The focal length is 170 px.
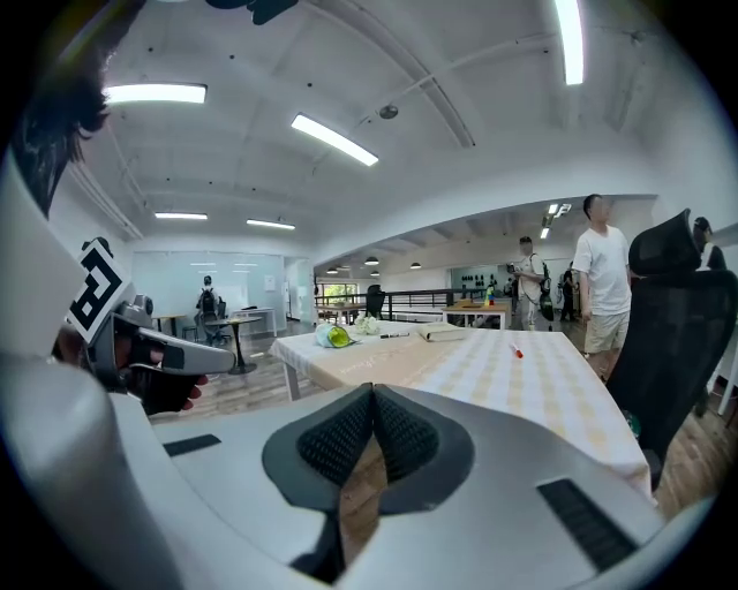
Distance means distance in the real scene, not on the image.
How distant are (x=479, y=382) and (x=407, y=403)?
0.418m

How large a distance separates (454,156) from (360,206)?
2.304 meters

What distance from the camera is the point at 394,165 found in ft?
9.396

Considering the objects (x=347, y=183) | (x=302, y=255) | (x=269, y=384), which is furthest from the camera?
(x=302, y=255)

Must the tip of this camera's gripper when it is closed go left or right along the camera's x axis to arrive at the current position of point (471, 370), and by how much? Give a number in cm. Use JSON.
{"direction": "right", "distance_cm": 28.8}

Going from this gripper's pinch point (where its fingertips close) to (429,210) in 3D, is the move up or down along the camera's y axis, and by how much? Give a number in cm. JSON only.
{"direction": "up", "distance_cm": 162.1}

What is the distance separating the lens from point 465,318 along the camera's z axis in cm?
296.3

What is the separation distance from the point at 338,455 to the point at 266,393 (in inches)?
82.43

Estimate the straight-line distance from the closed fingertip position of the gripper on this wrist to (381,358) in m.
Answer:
0.500

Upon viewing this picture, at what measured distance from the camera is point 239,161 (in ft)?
7.535

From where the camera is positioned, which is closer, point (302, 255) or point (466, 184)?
point (466, 184)

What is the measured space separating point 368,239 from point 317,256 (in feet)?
7.612

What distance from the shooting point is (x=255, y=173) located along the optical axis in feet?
8.879

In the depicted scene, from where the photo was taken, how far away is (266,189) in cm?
324.5

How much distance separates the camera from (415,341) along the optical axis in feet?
2.581

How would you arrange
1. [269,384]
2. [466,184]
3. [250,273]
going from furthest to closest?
[250,273] > [466,184] > [269,384]

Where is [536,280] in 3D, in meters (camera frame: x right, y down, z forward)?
(2.184, -0.264, 1.837)

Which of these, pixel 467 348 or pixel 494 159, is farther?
pixel 494 159

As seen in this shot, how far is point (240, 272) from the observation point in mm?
3961

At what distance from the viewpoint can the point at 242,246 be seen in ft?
12.846

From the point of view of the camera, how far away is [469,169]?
7.146ft

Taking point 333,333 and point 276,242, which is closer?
point 333,333

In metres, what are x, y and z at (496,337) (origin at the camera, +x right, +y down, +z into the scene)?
(0.598, 0.182, 0.745)

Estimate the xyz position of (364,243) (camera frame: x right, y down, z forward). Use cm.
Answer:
(-22.3, -130.0, 389.6)

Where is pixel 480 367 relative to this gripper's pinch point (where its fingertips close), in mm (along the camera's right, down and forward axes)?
(329, 152, 359)

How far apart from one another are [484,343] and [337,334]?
64.1 centimetres

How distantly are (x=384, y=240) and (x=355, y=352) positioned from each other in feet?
10.794
